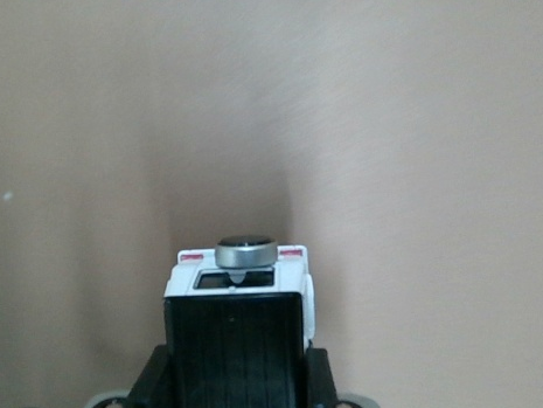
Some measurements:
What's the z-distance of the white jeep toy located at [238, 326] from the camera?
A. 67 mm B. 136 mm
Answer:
B. 136 mm
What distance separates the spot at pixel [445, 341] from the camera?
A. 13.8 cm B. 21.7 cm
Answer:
B. 21.7 cm
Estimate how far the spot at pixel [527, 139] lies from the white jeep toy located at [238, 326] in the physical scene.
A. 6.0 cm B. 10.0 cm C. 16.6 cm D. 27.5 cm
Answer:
C. 16.6 cm
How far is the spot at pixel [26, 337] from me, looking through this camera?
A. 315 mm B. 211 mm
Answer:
B. 211 mm
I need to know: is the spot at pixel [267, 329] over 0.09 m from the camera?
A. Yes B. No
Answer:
A. Yes
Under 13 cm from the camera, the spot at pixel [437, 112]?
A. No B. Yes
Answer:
A. No
